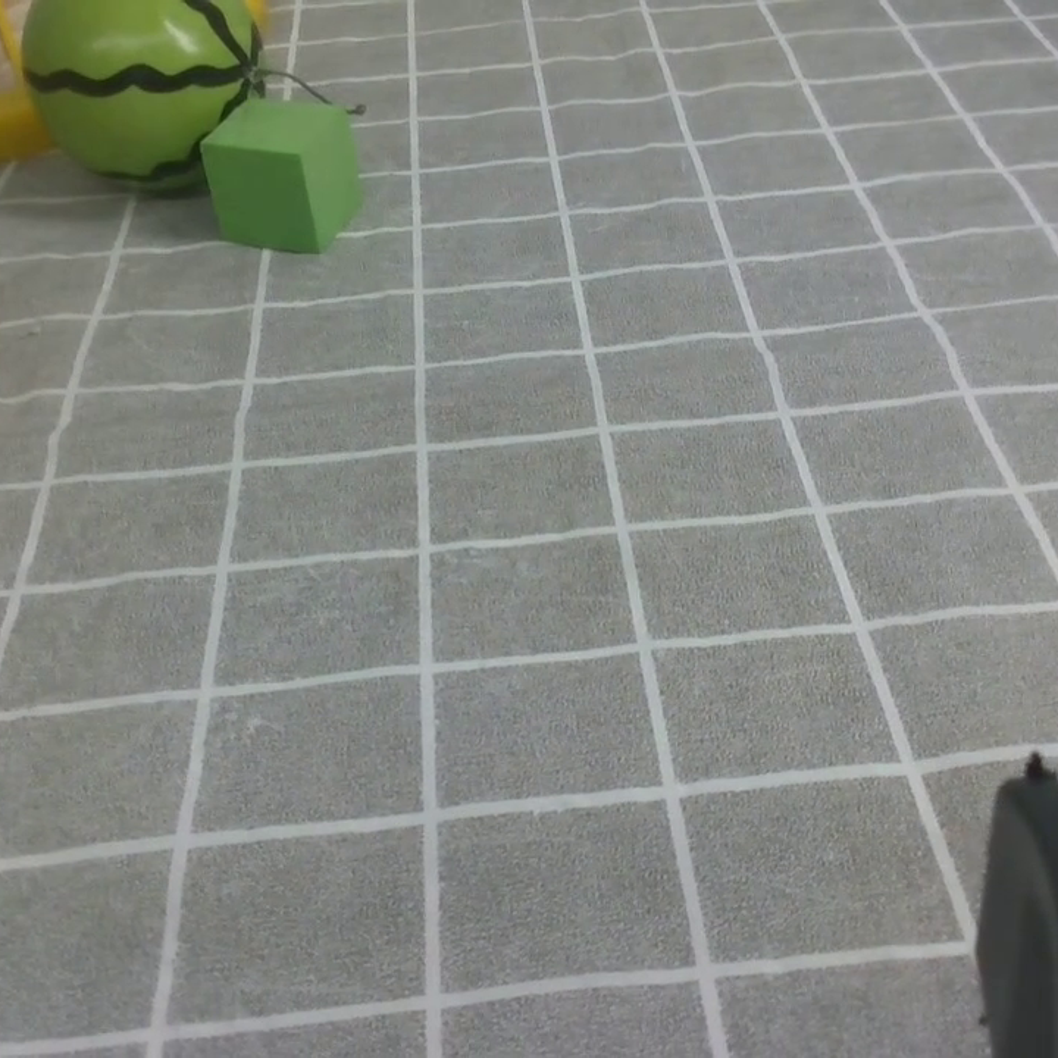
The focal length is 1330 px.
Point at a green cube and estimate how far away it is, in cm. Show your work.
Position in the image: (276, 152)
Edges: (206, 175), (359, 175)
Apparent size = 359 − 206 = 153 px
Real size ≈ 4.8 cm
Distance from the camera = focal length × real size / apparent size = 1330 × 4.8 / 153 = 41.7 cm
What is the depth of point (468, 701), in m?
0.287
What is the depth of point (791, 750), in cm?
27.2
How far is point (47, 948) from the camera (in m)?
0.249
